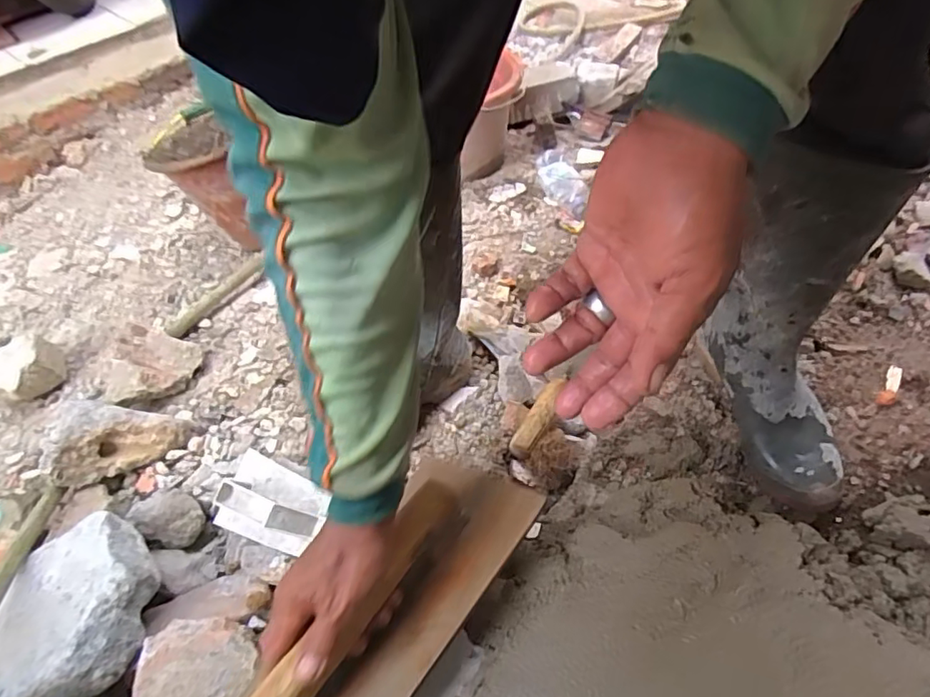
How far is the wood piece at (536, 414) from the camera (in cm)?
73.5
